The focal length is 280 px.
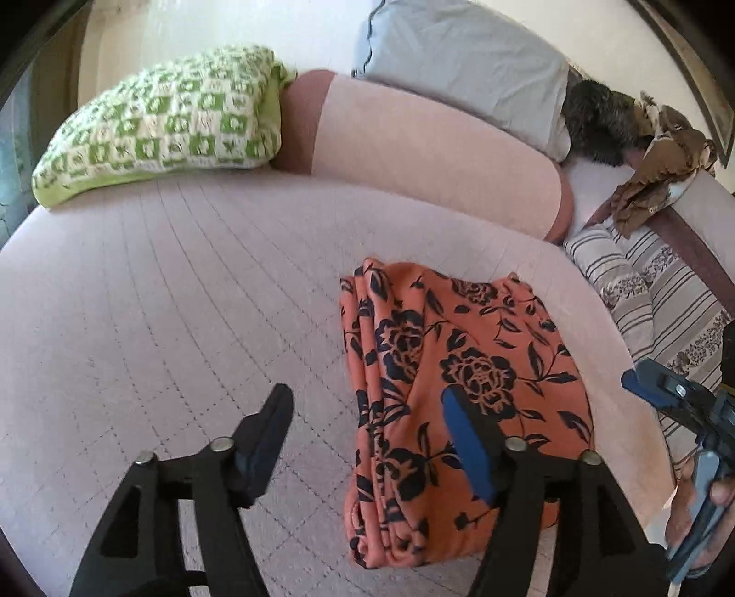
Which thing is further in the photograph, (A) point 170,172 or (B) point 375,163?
(B) point 375,163

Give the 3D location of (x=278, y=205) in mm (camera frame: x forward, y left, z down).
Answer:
(364, 121, -151)

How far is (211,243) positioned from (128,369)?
171 mm

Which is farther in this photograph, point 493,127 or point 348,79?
point 493,127

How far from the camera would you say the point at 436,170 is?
21.28 inches

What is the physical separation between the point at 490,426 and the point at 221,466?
8.6 centimetres

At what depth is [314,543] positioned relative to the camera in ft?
0.43

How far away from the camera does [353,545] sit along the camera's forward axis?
0.418 ft

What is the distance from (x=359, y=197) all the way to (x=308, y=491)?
0.42m

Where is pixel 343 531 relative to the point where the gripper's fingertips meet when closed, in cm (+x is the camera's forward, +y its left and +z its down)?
(1.0, 1.3, 10.3)

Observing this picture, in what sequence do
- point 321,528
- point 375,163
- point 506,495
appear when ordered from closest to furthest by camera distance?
1. point 506,495
2. point 321,528
3. point 375,163

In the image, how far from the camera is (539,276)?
0.45 m

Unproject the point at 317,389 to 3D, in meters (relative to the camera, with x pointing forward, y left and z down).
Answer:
(0.207, 0.036, 0.058)

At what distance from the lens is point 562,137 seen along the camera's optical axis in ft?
1.90

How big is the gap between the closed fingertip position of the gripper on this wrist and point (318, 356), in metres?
0.10

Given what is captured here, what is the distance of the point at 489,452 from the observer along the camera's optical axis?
72mm

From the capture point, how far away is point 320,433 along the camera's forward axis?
184mm

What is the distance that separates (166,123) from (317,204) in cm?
28.7

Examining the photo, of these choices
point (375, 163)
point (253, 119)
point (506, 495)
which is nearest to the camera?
point (506, 495)

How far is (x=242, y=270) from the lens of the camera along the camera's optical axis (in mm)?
267

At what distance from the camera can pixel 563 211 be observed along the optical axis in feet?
2.10

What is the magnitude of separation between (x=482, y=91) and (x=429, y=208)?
1.385ft

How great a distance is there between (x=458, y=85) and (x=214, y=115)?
0.59 m

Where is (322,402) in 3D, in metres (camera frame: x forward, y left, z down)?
(0.201, 0.031, 0.066)

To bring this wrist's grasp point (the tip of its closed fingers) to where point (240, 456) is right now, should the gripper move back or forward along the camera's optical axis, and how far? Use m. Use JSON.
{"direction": "back", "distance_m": 0.062}

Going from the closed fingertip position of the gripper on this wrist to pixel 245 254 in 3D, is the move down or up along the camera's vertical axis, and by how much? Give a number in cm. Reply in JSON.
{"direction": "up", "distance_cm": 9.8}
